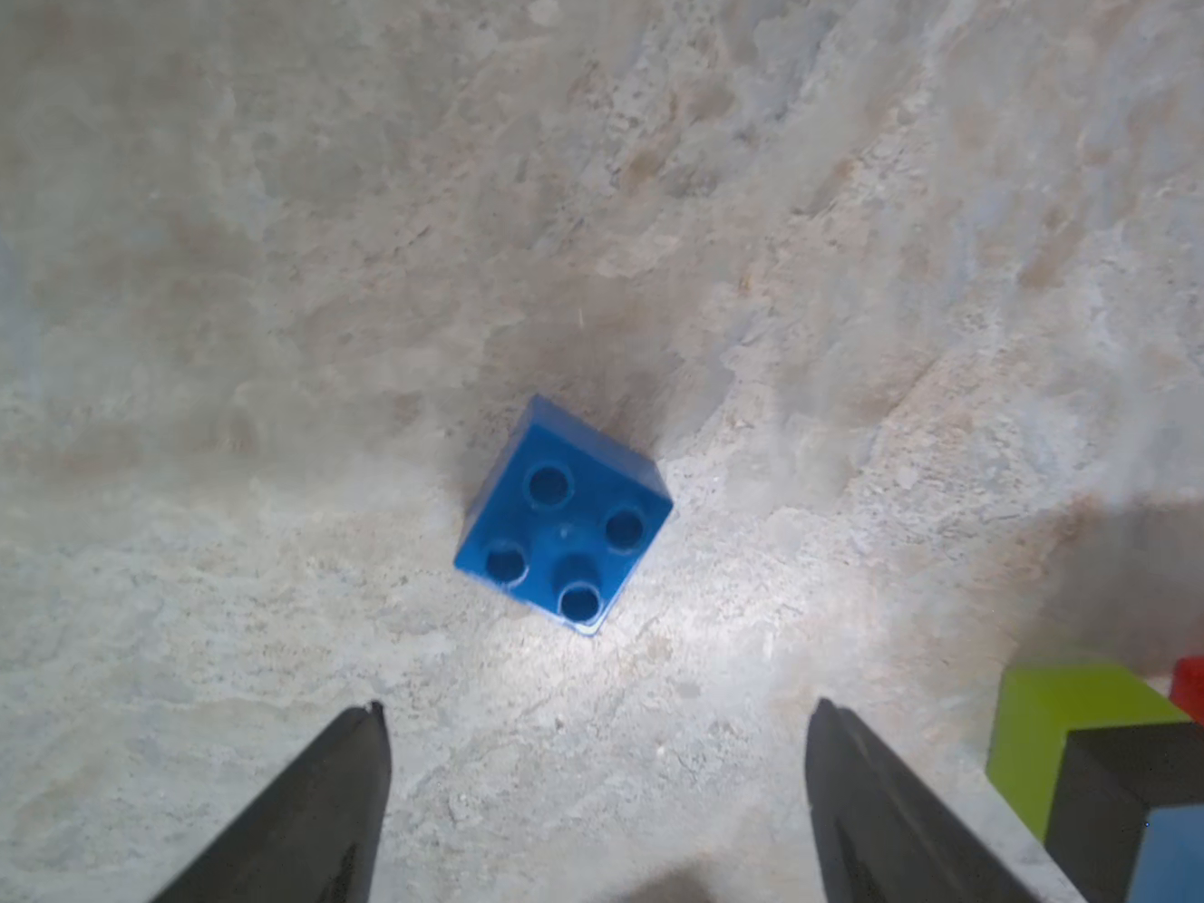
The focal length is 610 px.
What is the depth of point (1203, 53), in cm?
11.6
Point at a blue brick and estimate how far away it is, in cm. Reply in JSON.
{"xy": [565, 517], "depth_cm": 11.0}
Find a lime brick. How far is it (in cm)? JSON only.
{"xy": [1063, 711], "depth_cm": 13.7}
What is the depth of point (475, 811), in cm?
14.3
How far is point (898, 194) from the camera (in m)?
0.117
